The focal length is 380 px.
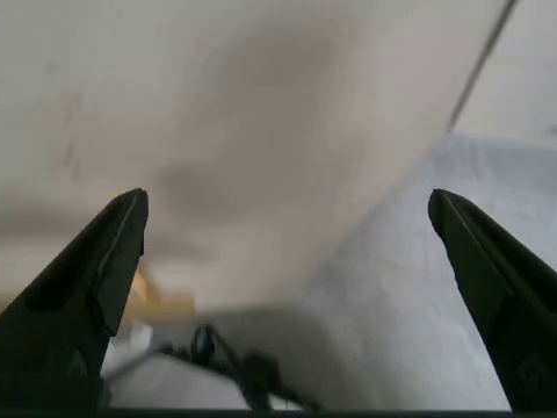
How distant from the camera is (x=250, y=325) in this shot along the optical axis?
2.472ft

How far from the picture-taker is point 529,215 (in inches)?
26.15

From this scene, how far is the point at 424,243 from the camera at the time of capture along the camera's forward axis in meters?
0.700

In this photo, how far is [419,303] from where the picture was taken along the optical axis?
67.7 cm

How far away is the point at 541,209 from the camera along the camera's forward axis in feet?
2.171

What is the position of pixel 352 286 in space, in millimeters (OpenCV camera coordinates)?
(137, 144, 713)

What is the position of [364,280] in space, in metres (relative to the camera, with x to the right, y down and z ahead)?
(0.160, 0.132, 0.710)

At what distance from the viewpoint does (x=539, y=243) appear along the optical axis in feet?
2.149

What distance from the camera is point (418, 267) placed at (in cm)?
69.3

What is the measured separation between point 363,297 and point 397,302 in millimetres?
59

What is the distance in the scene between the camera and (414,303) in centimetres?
67.9

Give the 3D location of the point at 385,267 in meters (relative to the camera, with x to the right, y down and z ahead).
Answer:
(0.197, 0.108, 0.707)

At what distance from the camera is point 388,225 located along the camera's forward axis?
2.365 ft
